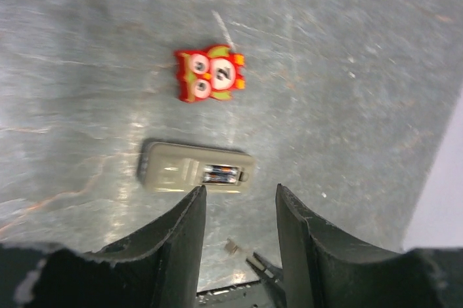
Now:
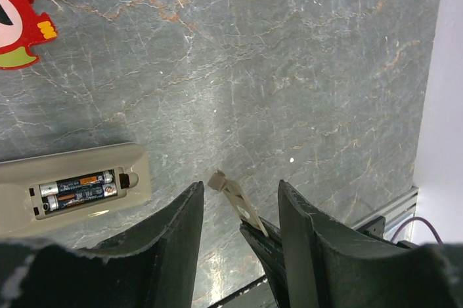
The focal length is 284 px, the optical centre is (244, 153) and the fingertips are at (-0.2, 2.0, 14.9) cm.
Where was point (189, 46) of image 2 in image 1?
[293, 104]
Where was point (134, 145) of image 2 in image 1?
[251, 157]
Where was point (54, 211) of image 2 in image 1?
[205, 182]
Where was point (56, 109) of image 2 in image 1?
[220, 124]
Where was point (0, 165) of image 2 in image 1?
[190, 147]
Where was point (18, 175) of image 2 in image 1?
[200, 156]
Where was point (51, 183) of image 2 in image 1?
[210, 165]
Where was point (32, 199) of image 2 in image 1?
[201, 171]
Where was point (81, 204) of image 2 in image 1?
[218, 182]
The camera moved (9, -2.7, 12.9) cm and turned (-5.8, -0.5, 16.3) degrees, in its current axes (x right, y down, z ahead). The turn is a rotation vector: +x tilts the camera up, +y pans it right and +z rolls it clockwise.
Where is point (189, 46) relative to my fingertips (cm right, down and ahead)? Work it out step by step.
Match in image 1: (293, 104)
Lens distortion: small
Without the rotation = (293, 104) rotated by (5.8, 0.5, -16.3) degrees = (277, 61)
Shift in x = 277 − 189 = 88 px
Pixels from centre = 277 − 244 = 33 px
Depth = (focal length × move right − pixels from centre × move ahead) ÷ shift = (284 × 9 − 33 × 12.9) ÷ 88 = (2556 − 425.7) ÷ 88 = 2130.3 ÷ 88 = 24.2 cm
Right of the camera = (x − centre x) × depth ÷ focal length = (189 − 244) × 24.2 ÷ 284 = -4.7 cm
Down from the camera = (y − centre y) × depth ÷ focal length = (46 − 153) × 24.2 ÷ 284 = -9.1 cm
Offset = (right, down, depth) − fingertips = (-4.7, -9.1, 24.2) − (-0.2, 2.0, 14.9) = (-4.5, -11.1, 9.3) cm
Would the fingertips close on that exact spot? no
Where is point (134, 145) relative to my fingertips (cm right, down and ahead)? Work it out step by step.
Match in image 1: (251, 157)
Lens distortion: small
Without the rotation = (251, 157) rotated by (5.8, 0.5, -16.3) degrees = (250, 126)
Shift in x = 250 − 134 = 116 px
Pixels from centre = 250 − 244 = 6 px
Depth = (focal length × move right − pixels from centre × move ahead) ÷ shift = (284 × 9 − 6 × 12.9) ÷ 116 = (2556 − 77.4) ÷ 116 = 2478.6 ÷ 116 = 21.4 cm
Right of the camera = (x − centre x) × depth ÷ focal length = (134 − 244) × 21.4 ÷ 284 = -8.3 cm
Down from the camera = (y − centre y) × depth ÷ focal length = (145 − 153) × 21.4 ÷ 284 = -0.6 cm
Offset = (right, down, depth) − fingertips = (-8.3, -0.6, 21.4) − (-0.2, 2.0, 14.9) = (-8.1, -2.6, 6.5) cm
Would the fingertips close on that exact spot? no
